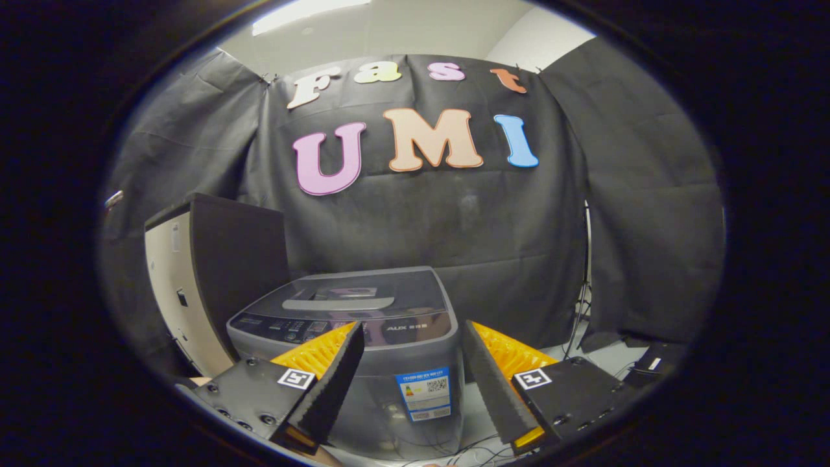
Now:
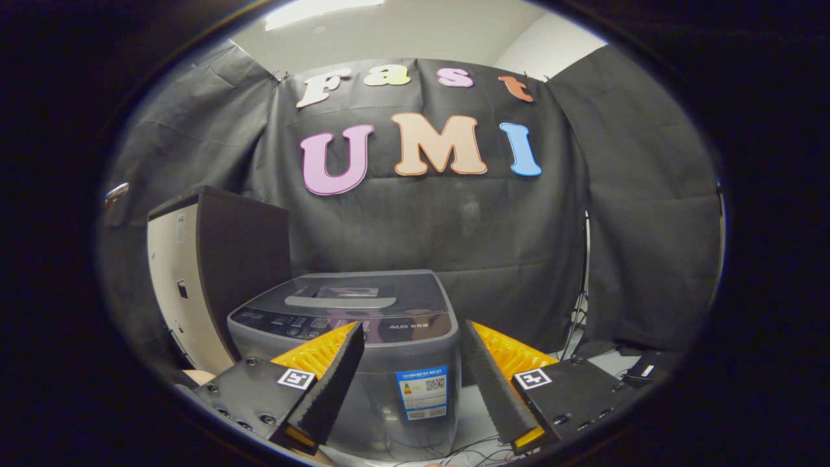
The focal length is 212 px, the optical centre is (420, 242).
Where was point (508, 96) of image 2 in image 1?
[501, 89]
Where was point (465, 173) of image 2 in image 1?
[461, 167]
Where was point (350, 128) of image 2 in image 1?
[342, 126]
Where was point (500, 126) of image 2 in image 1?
[495, 118]
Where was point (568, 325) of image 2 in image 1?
[572, 316]
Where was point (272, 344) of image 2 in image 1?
[272, 349]
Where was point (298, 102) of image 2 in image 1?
[289, 104]
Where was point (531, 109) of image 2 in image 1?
[525, 100]
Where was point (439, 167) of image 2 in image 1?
[435, 162]
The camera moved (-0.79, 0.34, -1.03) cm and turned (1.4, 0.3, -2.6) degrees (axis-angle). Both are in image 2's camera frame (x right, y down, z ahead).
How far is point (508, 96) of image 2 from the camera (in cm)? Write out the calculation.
Match in image 1: (501, 89)
Lens distortion: too large to triangulate
Estimated depth ≈ 70.8 cm
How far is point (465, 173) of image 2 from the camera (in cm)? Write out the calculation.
Match in image 1: (461, 167)
Lens distortion: too large to triangulate
Estimated depth ≈ 67.9 cm
